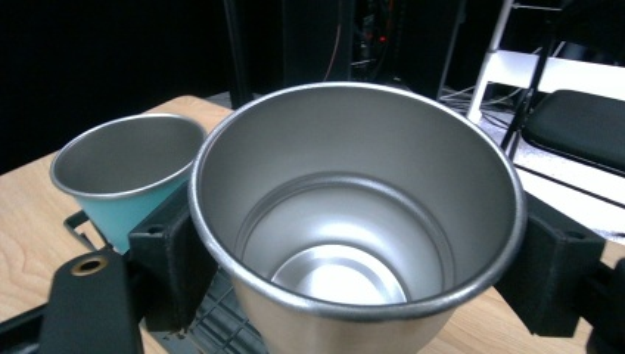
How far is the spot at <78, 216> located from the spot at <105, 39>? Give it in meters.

About 1.174 m.

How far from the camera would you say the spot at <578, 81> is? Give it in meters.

About 1.333 m.

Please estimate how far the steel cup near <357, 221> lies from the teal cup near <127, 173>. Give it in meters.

About 0.178 m.

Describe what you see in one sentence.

My gripper is around a shiny metal cup above a wooden table, with a teal cup beside it and a black-seated chair in the background.

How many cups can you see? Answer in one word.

Two

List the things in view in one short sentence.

I can see two metal cups, a dark rack, a wooden table, a chair, some cables and my gripper's black fingers.

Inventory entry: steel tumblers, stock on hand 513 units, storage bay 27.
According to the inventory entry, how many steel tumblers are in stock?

There are 513 units of steel tumblers in stock.

